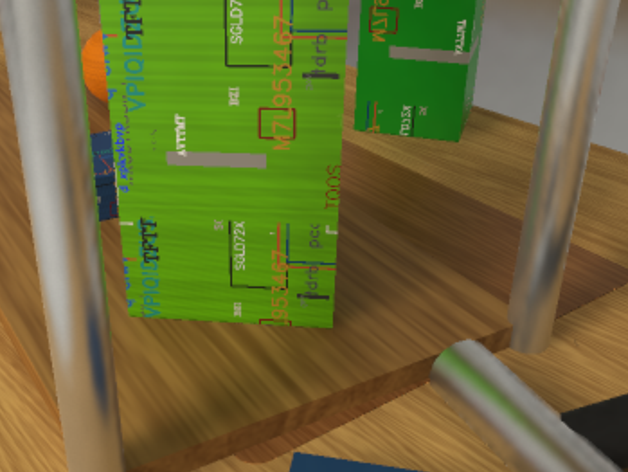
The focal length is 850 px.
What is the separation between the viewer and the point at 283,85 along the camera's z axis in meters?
0.326

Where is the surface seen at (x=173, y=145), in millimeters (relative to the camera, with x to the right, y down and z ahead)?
(-56, -37, 339)

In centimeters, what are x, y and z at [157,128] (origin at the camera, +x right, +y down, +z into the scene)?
(-6.2, -4.3, 33.6)

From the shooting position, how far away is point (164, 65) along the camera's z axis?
0.324 metres

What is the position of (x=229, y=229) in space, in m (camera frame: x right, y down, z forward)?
(-0.036, -0.003, 0.356)

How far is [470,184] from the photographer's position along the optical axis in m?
0.544

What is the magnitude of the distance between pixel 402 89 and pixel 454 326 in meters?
0.256

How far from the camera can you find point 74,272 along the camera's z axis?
23.9cm

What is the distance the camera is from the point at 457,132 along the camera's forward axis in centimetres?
60.0

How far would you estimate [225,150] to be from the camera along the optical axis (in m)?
0.339

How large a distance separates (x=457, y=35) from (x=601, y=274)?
19.9cm

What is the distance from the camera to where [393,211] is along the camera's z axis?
1.663 feet

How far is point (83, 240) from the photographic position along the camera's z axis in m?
0.236

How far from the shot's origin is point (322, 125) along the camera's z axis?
1.092 ft
